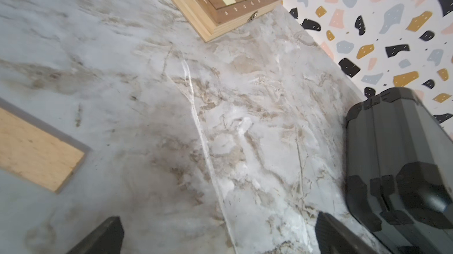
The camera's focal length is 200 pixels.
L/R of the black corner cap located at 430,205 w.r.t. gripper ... Right.
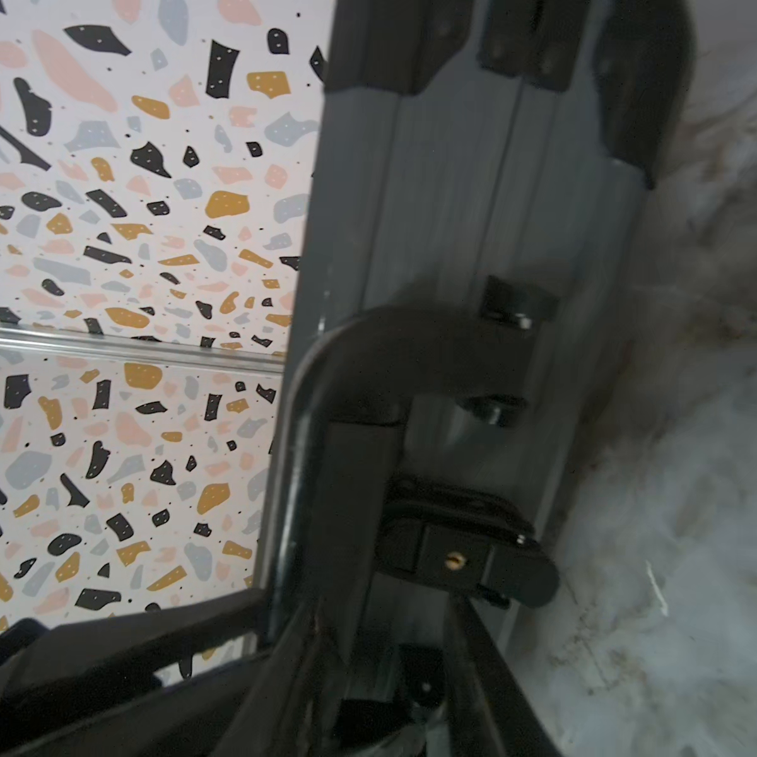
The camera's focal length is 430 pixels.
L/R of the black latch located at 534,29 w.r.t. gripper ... Right.
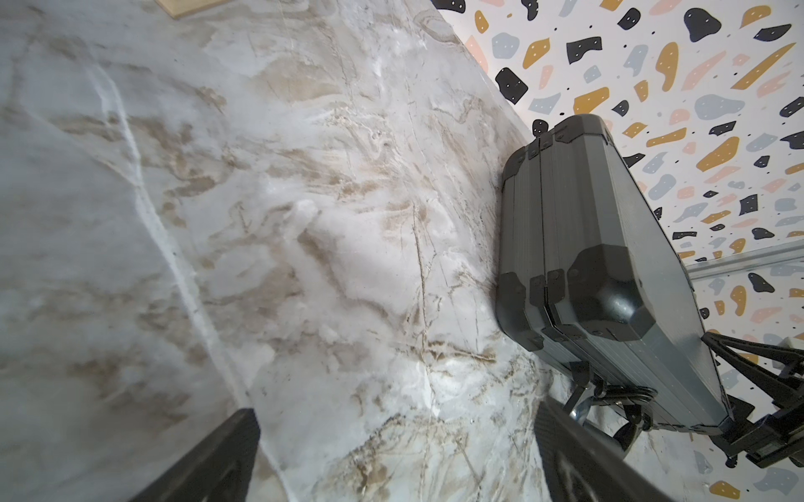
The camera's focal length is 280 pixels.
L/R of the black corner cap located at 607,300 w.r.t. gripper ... Right.
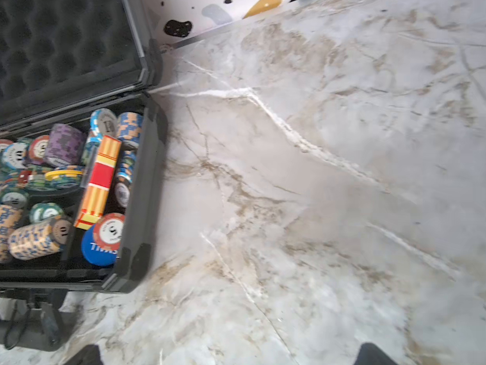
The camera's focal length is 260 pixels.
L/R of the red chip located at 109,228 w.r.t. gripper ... Left.
